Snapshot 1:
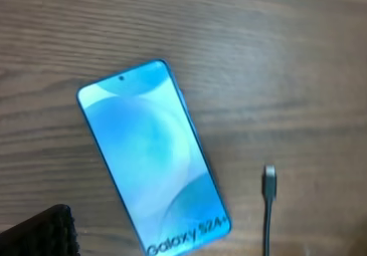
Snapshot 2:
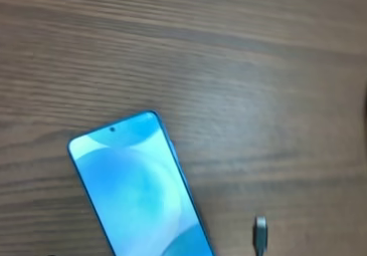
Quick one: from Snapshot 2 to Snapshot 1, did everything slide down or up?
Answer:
up
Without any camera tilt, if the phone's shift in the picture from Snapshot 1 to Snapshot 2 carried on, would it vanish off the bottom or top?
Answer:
bottom
